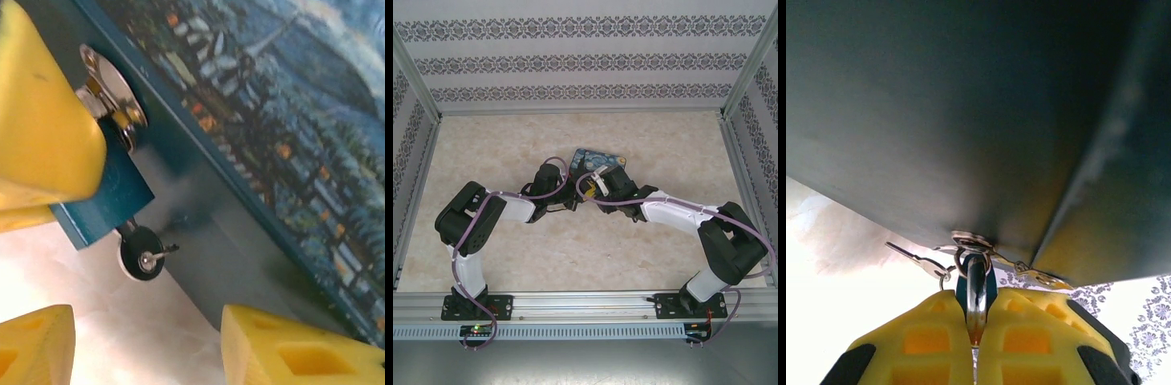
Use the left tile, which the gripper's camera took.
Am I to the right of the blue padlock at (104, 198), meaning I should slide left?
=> yes
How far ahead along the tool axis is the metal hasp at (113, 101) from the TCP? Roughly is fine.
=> approximately 1in
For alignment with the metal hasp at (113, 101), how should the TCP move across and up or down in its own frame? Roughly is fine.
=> 0in left; 2in up
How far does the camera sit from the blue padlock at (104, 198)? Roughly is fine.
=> approximately 4in
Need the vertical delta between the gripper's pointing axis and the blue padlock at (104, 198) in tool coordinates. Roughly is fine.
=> 1in up
